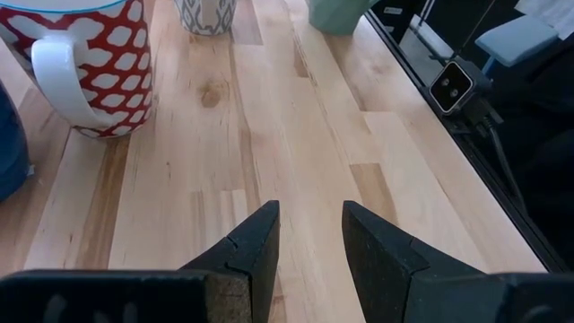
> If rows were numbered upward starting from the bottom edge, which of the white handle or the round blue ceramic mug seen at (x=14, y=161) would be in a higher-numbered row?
The white handle.
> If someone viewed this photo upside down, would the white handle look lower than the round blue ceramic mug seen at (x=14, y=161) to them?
Yes.
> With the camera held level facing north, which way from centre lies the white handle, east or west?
West.
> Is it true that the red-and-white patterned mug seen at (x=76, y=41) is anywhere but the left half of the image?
No.
